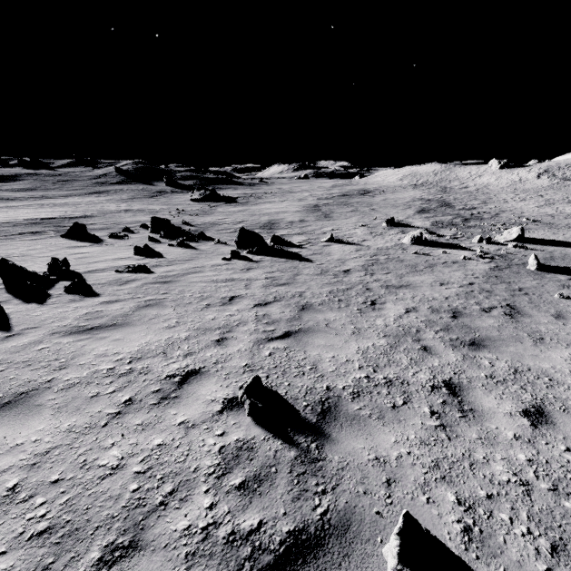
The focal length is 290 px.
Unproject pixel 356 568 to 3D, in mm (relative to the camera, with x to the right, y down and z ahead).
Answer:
(529, 2113, 2160)

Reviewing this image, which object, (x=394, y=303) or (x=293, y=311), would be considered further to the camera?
(x=394, y=303)

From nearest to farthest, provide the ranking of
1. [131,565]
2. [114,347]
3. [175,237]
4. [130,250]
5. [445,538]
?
[131,565] → [445,538] → [114,347] → [130,250] → [175,237]

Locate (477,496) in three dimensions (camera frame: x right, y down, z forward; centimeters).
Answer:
(186, 204, 281)

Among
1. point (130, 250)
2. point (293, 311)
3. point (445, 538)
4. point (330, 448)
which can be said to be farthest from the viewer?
point (130, 250)

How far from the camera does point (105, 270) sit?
11.8 meters

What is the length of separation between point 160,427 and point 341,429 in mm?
2173

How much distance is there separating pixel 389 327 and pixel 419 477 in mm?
4138

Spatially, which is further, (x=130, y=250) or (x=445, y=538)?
(x=130, y=250)

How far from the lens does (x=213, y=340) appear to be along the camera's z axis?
574 cm

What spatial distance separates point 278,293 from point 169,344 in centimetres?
415

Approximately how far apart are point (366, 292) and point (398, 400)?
18.3ft

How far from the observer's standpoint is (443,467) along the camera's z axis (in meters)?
3.10

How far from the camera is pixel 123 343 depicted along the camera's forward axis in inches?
217

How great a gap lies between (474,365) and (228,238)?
18261 millimetres

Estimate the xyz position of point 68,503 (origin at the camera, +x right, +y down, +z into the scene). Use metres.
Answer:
(-1.88, 1.88, 2.50)

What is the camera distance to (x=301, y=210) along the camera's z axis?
125ft

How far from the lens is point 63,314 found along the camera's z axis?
6.93 meters

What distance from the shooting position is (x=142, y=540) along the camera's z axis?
7.37 ft

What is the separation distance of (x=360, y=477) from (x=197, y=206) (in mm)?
47218

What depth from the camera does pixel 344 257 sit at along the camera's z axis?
1536 cm

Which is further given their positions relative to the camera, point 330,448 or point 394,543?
point 330,448

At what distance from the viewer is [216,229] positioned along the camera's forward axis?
25.4 metres
